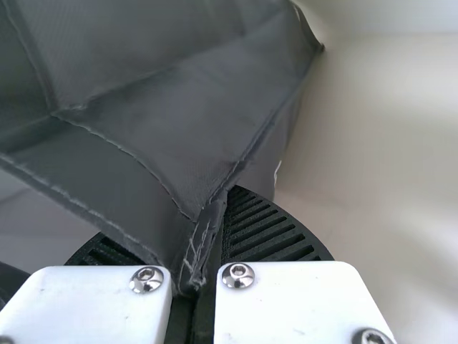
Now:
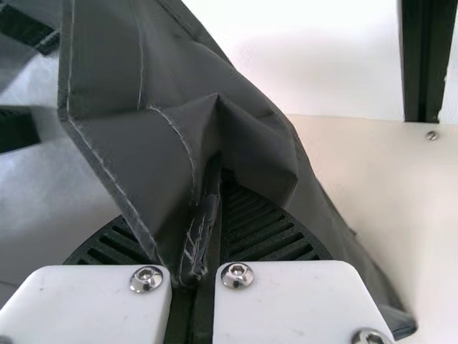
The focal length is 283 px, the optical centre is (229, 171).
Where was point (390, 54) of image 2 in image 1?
out of view
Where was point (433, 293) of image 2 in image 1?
out of view
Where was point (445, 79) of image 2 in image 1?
out of view
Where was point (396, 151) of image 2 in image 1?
out of view
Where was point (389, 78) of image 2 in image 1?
out of view
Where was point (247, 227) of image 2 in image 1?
on the gripper
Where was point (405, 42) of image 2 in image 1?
out of view
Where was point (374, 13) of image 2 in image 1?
out of view
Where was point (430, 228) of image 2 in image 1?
out of view
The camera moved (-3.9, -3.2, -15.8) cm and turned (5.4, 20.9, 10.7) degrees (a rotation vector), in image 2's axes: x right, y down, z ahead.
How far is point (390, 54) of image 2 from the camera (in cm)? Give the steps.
Match in image 1: out of view, so can't triangulate
Depth by eye ≈ 30.1 cm
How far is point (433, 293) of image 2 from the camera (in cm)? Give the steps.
Match in image 1: out of view, so can't triangulate
Depth by eye ≈ 30.5 cm
